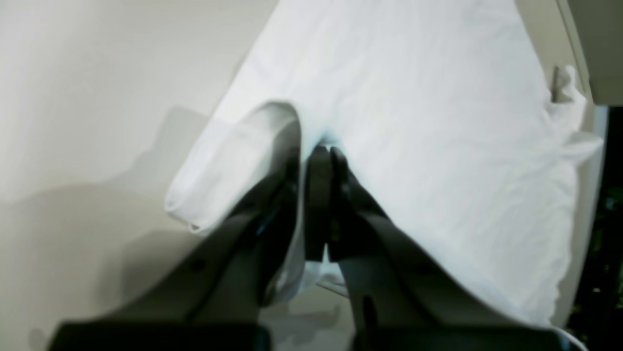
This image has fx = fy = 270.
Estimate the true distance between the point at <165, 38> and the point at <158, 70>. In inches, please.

The distance is about 0.6 inches.

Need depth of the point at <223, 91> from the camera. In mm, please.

Approximately 150 millimeters.

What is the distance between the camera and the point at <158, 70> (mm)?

I'd estimate 135 millimeters.

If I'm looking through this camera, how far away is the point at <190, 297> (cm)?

About 5.4 centimeters.

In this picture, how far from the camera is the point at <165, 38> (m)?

Estimated at 0.135 meters.

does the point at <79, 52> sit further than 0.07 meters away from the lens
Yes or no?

yes

